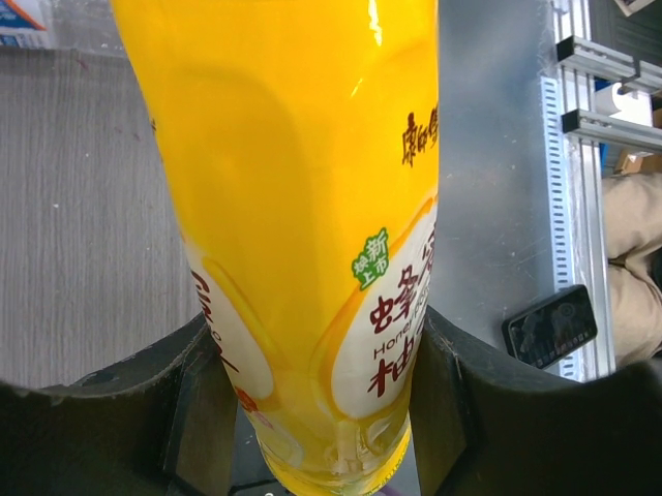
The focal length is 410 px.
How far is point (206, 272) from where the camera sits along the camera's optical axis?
79 millimetres

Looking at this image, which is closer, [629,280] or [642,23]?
[629,280]

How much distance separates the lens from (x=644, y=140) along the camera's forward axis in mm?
662

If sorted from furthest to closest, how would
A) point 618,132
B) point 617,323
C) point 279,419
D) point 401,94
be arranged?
point 617,323 > point 618,132 > point 279,419 > point 401,94

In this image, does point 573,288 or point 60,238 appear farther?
point 573,288

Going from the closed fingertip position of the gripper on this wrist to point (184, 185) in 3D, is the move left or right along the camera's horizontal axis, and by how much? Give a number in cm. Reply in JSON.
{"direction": "left", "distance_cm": 2.2}

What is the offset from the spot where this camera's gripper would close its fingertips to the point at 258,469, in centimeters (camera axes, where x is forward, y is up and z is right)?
(22.7, -18.7, -6.6)

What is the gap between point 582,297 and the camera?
1.875 feet

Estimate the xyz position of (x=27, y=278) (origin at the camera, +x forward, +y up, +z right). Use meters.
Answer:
(0.315, -0.022, -0.239)

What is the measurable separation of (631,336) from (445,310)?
436 mm

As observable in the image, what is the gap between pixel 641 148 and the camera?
676mm

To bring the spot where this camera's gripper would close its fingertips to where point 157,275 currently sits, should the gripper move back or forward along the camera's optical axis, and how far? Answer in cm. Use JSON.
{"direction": "forward", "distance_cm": 20.6}

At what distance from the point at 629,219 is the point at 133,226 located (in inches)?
29.88

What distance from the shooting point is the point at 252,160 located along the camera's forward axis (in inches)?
2.43

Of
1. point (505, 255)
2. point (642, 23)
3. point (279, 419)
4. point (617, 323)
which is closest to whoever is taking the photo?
point (279, 419)

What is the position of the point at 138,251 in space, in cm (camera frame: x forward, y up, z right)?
(35.1, -0.1, -16.8)

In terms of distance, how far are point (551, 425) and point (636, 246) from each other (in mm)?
845

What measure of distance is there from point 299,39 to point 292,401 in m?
0.076

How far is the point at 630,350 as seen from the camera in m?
0.701

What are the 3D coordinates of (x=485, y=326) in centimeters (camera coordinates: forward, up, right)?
(51.0, -9.6, 19.4)

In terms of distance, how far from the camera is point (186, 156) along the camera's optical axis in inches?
2.56

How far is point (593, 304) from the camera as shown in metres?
0.604

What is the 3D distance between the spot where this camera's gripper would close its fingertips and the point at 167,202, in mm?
267

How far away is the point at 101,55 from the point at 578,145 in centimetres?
64.2

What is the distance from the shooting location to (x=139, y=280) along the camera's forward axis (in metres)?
0.349

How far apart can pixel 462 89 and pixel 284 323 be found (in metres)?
0.535

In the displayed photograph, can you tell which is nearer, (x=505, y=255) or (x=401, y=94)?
(x=401, y=94)
